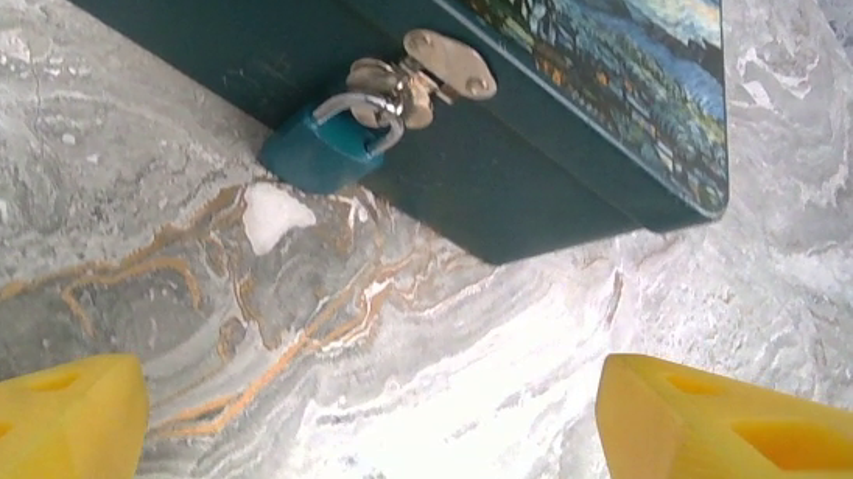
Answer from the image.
From the lens, the metal hasp seen at [442, 69] is about 13cm away.
The axial distance from the jaws to the small blue padlock seen at [321, 151] is 7cm.
The gripper-frame vertical offset from the gripper line to the metal hasp seen at [442, 69] comes out to 3cm up.
